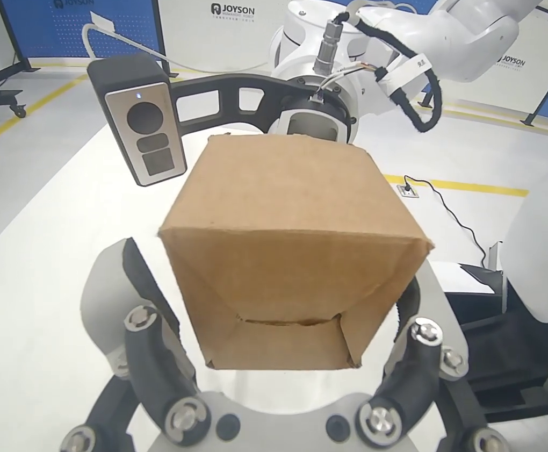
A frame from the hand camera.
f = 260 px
Which is farther away in this picture, the point at (270, 410) or the point at (25, 191)?
the point at (25, 191)
How far does the camera sit from the point at (207, 0)?
2.40 m
Quick one: depth of the point at (224, 354)?
0.11 m
In terms of distance to the camera, which is greater: the point at (43, 74) or the point at (71, 116)?
the point at (43, 74)
In this image, is the point at (287, 309) over 0.04 m away from the camera? Return a boolean.
true
